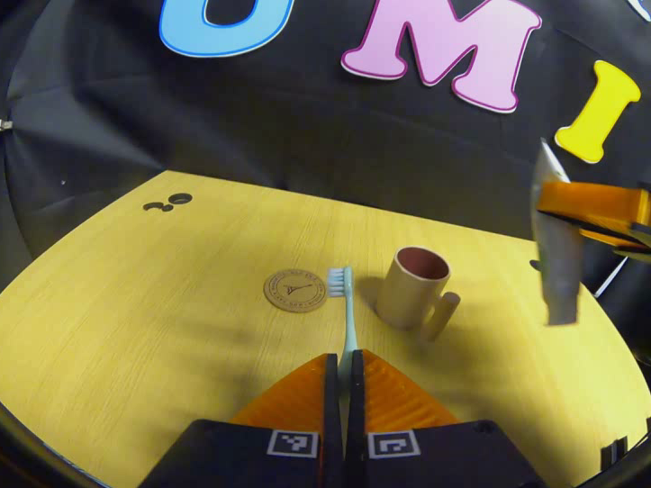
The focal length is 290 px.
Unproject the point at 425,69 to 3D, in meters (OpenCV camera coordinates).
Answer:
(0.173, -0.351, 0.401)

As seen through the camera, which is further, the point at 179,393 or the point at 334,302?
the point at 334,302

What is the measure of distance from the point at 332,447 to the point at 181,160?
0.767 meters

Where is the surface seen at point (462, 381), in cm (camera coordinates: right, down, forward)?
(16.3, 19.6, 28.8)

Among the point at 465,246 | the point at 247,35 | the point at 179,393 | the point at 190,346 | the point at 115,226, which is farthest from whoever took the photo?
the point at 465,246

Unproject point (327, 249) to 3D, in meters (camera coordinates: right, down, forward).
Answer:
(0.003, 0.012, 0.522)

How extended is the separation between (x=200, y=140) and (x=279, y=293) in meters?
0.475

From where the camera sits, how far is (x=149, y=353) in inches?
10.72

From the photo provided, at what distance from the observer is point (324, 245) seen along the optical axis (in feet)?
1.745

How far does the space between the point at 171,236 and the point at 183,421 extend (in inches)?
14.43

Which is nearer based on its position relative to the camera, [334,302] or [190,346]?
[190,346]

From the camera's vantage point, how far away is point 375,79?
1.428 ft

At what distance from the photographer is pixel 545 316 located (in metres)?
0.409

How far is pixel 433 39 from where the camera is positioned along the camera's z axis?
0.353m

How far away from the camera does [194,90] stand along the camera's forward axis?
19.35 inches

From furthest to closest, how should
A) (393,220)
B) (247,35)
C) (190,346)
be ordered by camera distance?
(393,220) > (247,35) > (190,346)

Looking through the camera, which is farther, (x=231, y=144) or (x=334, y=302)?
(x=231, y=144)

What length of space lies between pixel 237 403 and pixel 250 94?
1.914ft

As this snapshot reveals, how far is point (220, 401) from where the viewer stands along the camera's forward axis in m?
0.248

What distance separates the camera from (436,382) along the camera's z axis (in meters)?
0.286

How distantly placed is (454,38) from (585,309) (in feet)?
2.307

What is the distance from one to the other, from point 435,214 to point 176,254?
0.556 m

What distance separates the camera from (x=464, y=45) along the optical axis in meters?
0.349
